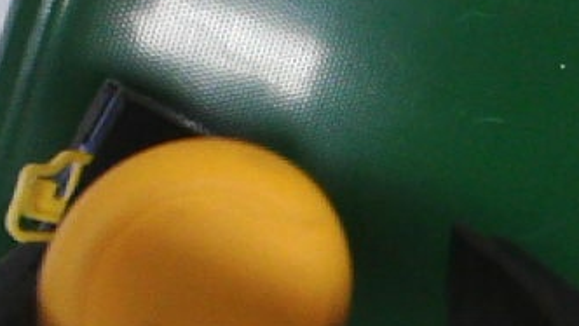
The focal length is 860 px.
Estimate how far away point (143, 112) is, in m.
0.17
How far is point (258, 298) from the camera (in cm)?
10.6
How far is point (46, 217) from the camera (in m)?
0.17
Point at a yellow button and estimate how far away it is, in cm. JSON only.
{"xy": [196, 286], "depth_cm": 10.4}
